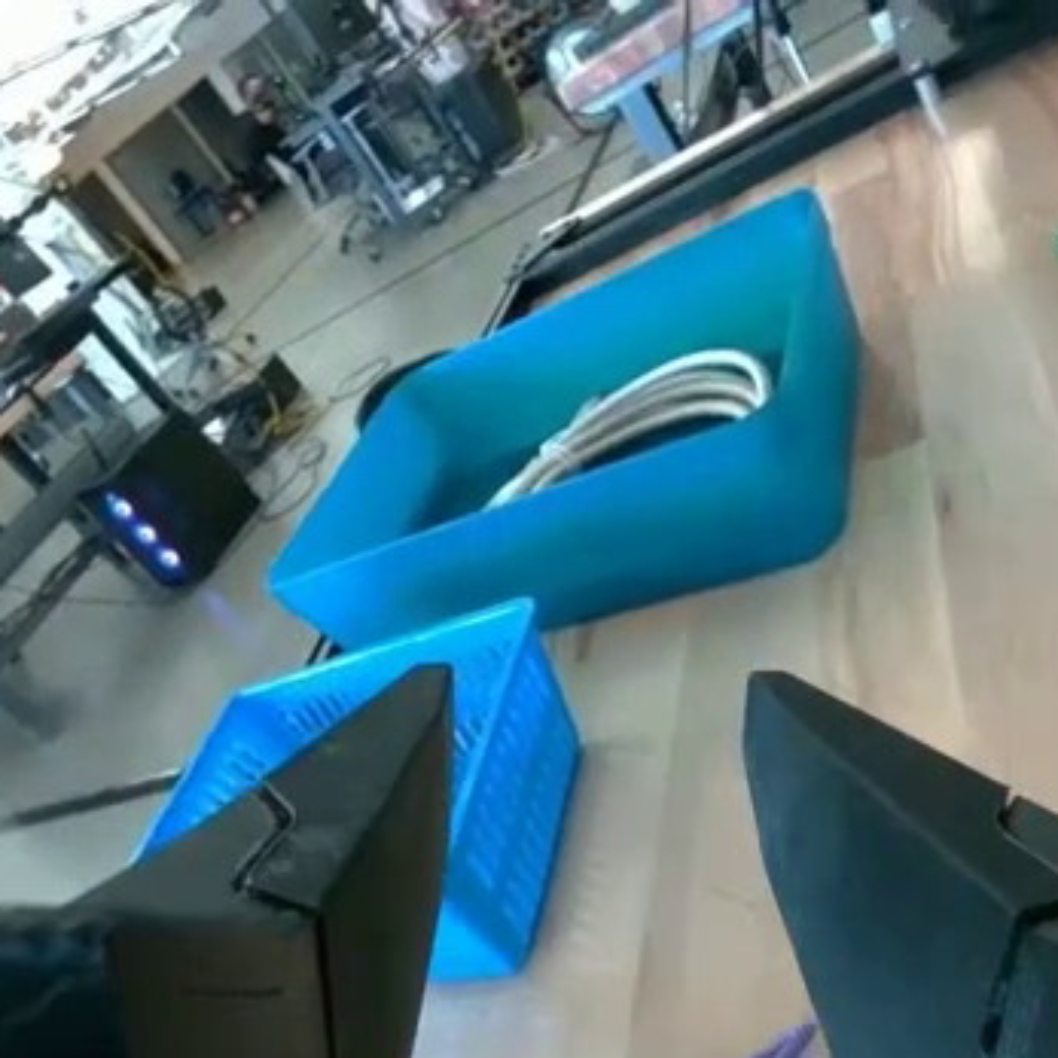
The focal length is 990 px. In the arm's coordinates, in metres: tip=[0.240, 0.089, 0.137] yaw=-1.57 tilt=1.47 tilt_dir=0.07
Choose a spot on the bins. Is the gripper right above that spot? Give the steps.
Bins: pixel (510, 800)
Going straight down, the gripper lands: below the picture
Offset right in the picture ≈ -0.083 m
Offset up in the picture ≈ 0.139 m
Picture right, in the arm's axes = (cos(yaw), sin(yaw)) = (cos(-1.57), sin(-1.57)) = (0.001, -1.000)
Picture up, in the arm's axes = (-sin(yaw), cos(yaw)) = (1.000, 0.001)
Move = offset right × picture right + offset up × picture up = -0.083 × (0.001, -1.000) + 0.139 × (1.000, 0.001) = (0.139, 0.083) m
Goal = tip + move = (0.240, 0.089) + (0.139, 0.083) = (0.379, 0.172) m
Distance to move = √(0.139² + 0.083²) = 0.162 m
Lined up (within 0.02 m)? 0.162 ≥ 0.02, so no
